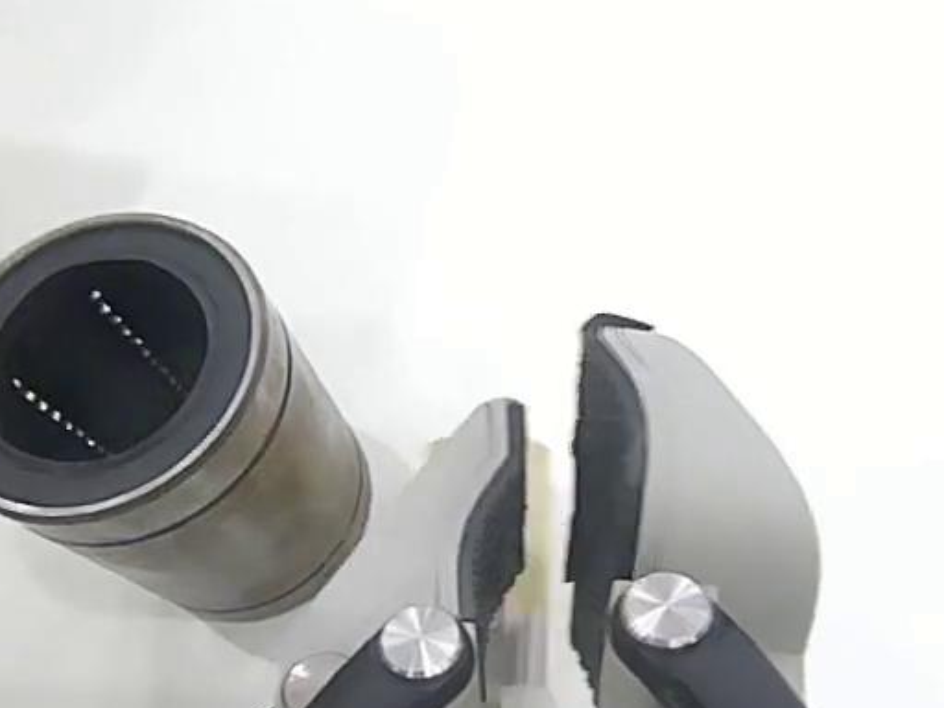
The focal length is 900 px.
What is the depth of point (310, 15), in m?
0.257
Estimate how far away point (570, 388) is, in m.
0.204
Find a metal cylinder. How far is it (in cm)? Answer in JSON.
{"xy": [122, 391], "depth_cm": 16.1}
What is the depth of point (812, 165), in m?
0.229
